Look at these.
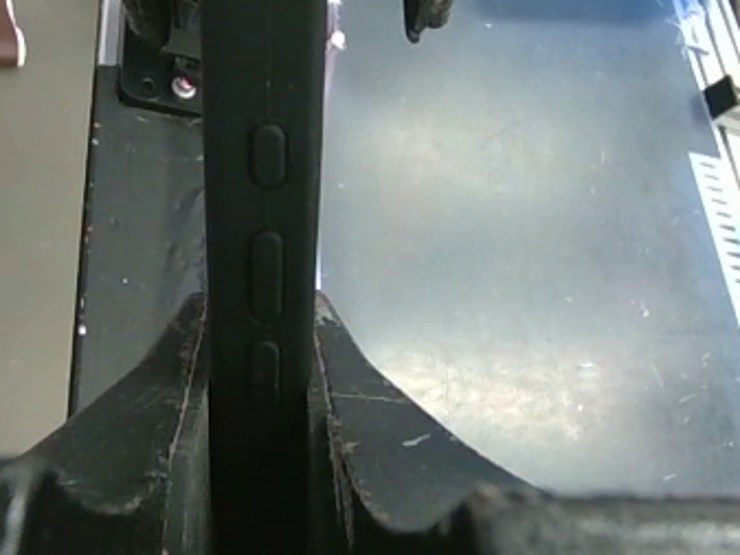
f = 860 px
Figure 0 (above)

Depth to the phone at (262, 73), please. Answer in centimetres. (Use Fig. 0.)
8.5 cm.

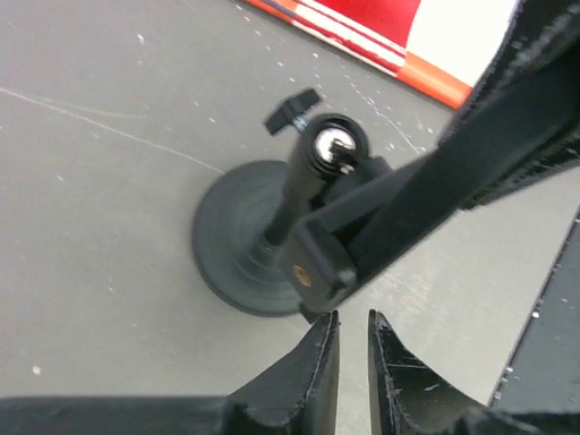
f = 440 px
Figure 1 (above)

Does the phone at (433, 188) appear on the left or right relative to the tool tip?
Right.

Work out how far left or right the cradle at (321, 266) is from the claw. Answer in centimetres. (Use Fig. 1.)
0.8 cm left.

